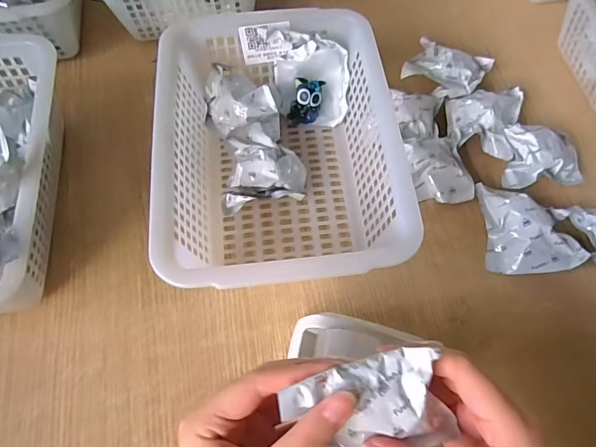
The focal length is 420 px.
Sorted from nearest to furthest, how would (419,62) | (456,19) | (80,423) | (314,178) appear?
(80,423), (314,178), (419,62), (456,19)

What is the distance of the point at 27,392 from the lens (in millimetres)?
339

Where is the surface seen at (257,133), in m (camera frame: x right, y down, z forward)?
(-0.037, -0.083, 0.390)

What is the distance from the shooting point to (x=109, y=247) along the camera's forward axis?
0.40 m

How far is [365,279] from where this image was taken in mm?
378

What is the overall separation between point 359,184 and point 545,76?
10.86 inches

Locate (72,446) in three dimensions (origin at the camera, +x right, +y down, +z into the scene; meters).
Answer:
(-0.170, 0.169, 0.323)

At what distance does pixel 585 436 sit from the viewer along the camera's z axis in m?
0.33

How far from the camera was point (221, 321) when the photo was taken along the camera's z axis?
0.36 meters

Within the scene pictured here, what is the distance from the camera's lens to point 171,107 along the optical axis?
369 mm

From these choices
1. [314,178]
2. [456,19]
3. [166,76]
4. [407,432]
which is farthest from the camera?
[456,19]

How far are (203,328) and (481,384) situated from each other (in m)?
0.23

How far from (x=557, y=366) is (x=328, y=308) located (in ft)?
0.65

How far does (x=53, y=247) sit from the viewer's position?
15.39 inches

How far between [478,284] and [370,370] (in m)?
0.20

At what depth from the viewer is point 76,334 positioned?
1.185ft

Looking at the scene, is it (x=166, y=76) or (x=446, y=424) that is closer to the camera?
(x=446, y=424)

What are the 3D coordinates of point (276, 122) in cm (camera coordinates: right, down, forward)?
(-2.2, -10.3, 43.4)

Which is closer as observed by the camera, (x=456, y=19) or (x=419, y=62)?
(x=419, y=62)

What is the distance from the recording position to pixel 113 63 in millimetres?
505

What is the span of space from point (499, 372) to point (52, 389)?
0.36 metres

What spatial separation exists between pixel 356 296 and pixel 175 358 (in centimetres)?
16.1

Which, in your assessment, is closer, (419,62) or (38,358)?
(38,358)
